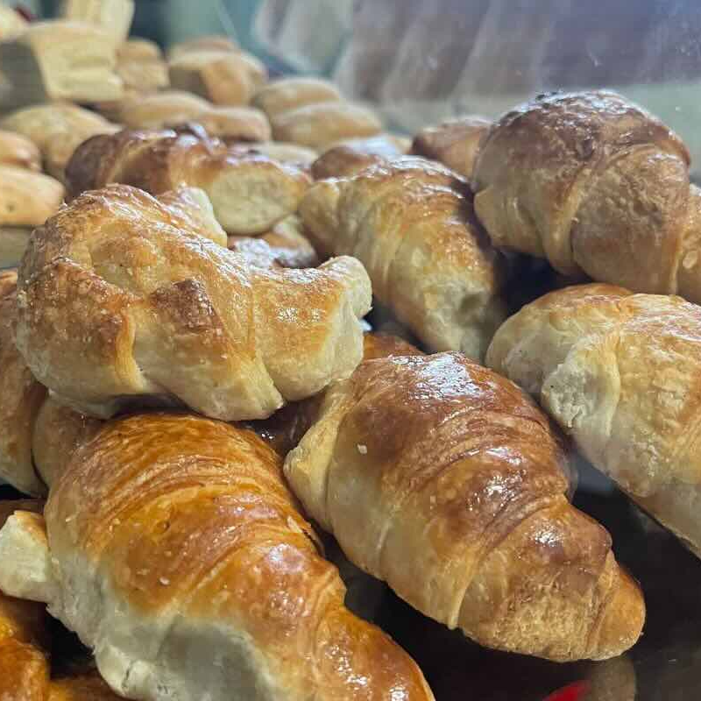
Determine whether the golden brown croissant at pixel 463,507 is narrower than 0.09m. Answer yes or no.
yes

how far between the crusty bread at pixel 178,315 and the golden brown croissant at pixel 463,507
about 0.103m

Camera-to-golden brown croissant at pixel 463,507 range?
about 0.363m

